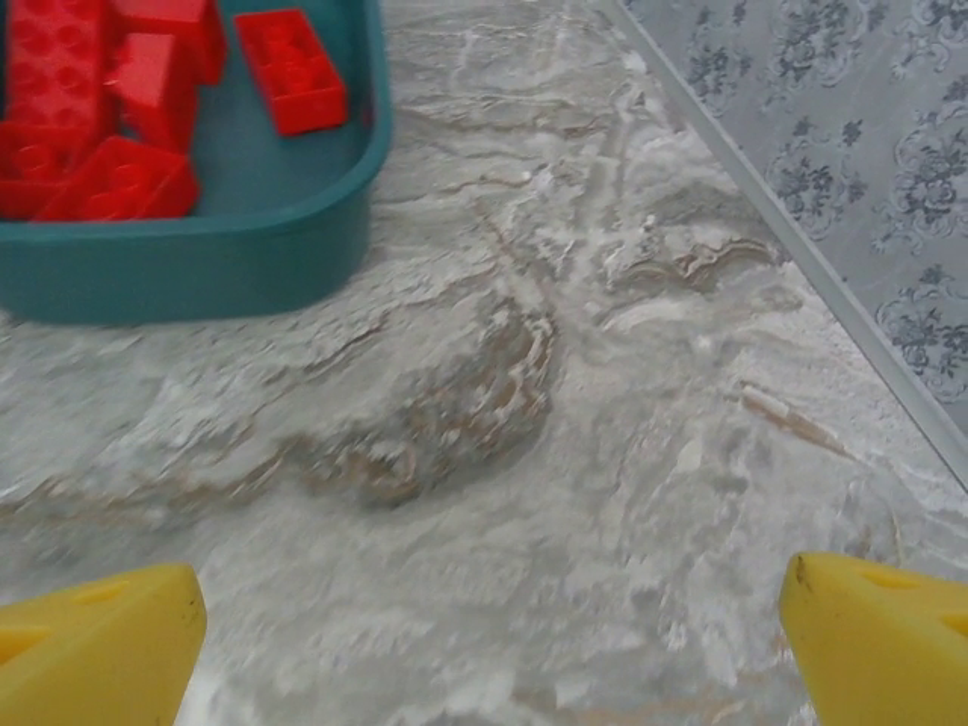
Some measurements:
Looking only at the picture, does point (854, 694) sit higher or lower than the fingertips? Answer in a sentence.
In the picture, point (854, 694) appears lower than the fingertips.

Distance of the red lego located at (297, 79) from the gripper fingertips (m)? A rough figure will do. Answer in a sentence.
That's about 0.26m.

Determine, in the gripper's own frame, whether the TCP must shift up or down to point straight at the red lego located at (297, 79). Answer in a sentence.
You'd move up.

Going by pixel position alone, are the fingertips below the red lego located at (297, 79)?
Yes.

